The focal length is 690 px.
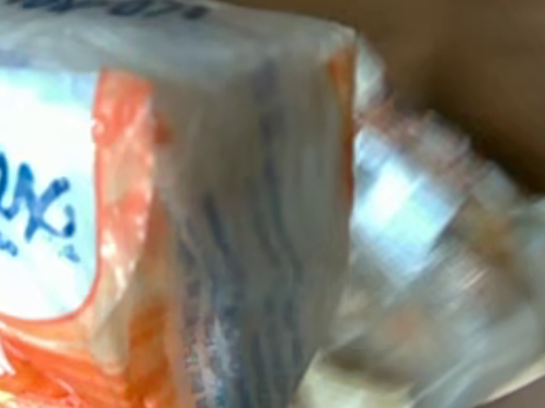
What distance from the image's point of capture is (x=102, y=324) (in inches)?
2.74

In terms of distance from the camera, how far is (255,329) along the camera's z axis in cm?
7.8

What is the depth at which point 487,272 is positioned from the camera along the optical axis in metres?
0.249

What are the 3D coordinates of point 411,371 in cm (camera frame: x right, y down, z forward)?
(5.7, 6.9, 28.6)

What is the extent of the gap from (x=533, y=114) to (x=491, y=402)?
122 mm

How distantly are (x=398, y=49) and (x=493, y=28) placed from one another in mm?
48

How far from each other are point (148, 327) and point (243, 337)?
0.039 ft

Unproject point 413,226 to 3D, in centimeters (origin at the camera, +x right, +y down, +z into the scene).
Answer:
(5.2, 0.8, 26.0)

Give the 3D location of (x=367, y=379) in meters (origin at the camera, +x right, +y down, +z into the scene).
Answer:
(0.041, 0.077, 0.300)

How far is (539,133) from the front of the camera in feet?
0.905

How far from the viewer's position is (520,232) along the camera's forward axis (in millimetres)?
243

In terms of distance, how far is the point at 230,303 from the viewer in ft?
0.243

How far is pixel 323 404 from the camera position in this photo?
1.008 ft

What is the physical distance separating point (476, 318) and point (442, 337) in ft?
0.066

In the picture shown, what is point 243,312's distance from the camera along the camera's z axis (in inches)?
2.99

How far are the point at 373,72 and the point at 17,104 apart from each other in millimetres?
215

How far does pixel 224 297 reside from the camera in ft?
0.241

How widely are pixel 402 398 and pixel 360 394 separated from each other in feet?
0.064
